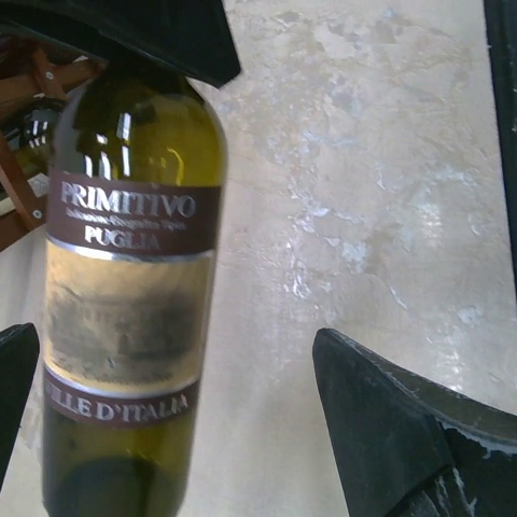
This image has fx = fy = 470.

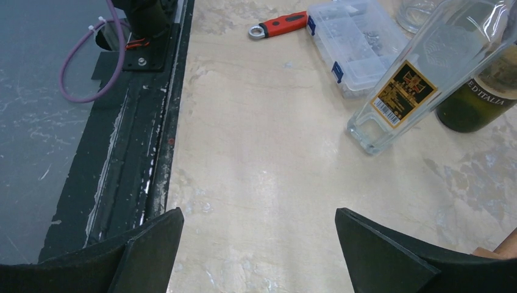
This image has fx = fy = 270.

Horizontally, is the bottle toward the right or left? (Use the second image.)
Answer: Right
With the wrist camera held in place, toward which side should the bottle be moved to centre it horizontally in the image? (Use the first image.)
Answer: Right
